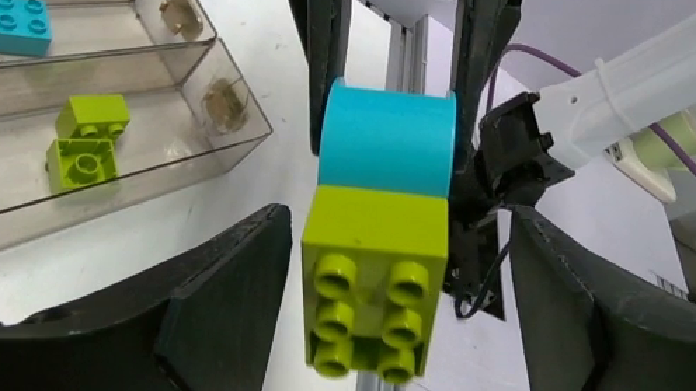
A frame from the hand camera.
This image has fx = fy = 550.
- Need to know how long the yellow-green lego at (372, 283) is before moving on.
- 4.4 cm
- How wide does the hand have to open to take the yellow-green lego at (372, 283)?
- 3.0 cm
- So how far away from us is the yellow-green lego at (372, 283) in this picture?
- 12.1 cm
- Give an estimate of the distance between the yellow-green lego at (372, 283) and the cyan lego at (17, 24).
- 34.4 cm
